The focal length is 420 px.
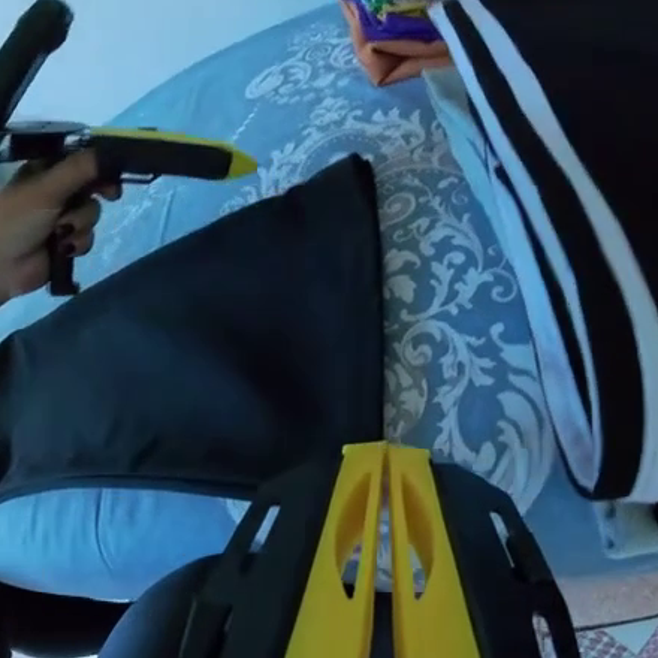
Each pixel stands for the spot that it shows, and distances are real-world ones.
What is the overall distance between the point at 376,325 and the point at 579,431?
0.202 meters

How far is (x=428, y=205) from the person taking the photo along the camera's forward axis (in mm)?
414

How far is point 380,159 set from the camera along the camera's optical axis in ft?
1.597

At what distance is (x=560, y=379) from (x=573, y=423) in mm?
28

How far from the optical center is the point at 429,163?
1.476 ft

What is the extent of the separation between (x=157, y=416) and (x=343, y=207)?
278mm

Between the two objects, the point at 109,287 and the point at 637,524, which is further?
the point at 109,287

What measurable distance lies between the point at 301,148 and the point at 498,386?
17.12 inches

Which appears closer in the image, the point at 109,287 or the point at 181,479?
the point at 181,479

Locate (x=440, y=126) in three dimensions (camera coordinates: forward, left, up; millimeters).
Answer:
(483, -123, 249)

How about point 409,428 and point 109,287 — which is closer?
point 409,428

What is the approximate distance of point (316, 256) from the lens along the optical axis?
42.0 cm

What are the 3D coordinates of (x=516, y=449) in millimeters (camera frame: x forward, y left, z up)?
(252, -124, -75)

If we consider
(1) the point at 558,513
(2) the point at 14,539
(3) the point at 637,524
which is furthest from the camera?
(2) the point at 14,539

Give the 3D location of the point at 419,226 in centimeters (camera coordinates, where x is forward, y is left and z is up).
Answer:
(40.3, -8.3, 10.0)

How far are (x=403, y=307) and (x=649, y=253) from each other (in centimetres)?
21.7

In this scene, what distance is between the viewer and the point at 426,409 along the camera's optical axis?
0.969 feet

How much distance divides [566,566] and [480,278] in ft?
0.781

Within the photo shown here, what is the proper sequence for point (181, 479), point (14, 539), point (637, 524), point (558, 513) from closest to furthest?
point (637, 524)
point (558, 513)
point (181, 479)
point (14, 539)

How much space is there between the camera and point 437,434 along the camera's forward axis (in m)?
0.279

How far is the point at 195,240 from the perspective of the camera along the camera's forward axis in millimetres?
527

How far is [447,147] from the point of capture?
455mm

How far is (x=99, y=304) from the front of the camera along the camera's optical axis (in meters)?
0.565
